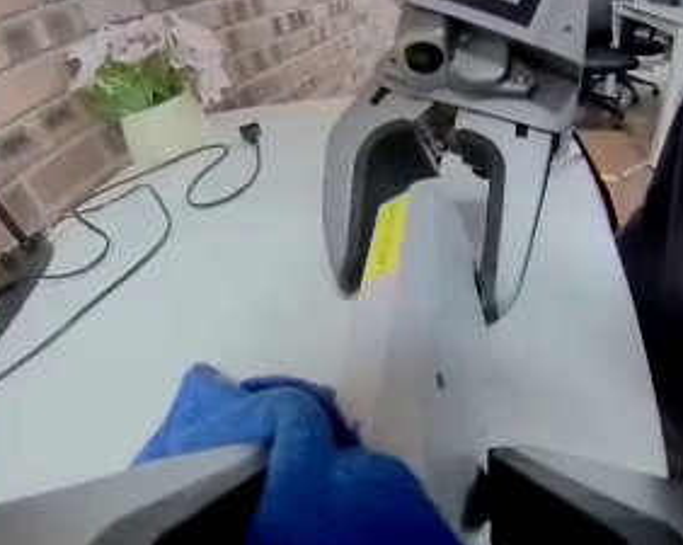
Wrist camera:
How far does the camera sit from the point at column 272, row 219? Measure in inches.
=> Somewhere near 11.8 inches.
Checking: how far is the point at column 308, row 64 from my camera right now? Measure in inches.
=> That's 38.1 inches.
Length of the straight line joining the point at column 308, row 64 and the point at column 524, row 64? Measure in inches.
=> Looks like 38.7 inches.
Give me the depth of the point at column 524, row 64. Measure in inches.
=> Estimated at 5.6 inches.
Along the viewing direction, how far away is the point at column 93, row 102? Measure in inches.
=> The point at column 93, row 102 sits about 17.0 inches away.
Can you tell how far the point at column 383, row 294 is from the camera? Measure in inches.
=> Depth: 5.1 inches.
